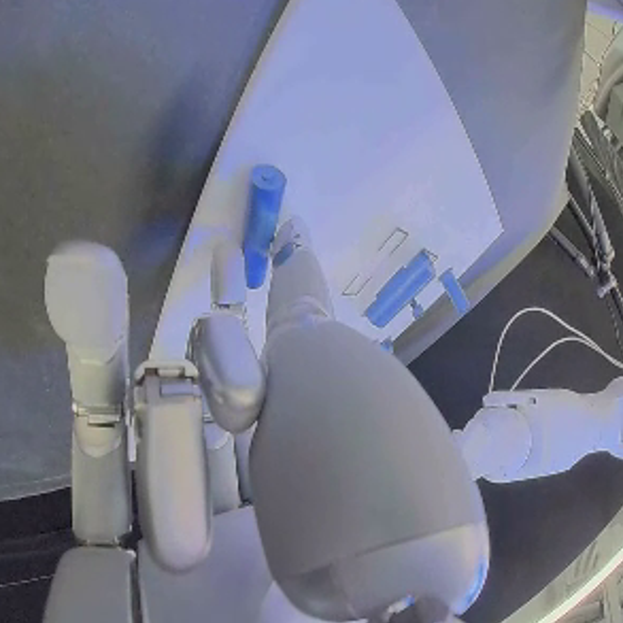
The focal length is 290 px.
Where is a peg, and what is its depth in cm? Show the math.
Location: (262, 226)
Endpoints: (257, 289), (269, 164)
Span in pixels = sqrt((269 - 257)**2 + (289 - 164)**2) = 126 px
Real span ~ 5.0 cm
Depth = focal length * real span / span in pixels = 290 * 5.0 / 126 = 11.5 cm
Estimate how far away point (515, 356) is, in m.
0.63
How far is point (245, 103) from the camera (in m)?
0.08
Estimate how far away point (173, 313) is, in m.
0.15
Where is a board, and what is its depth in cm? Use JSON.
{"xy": [362, 79], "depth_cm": 9.3}
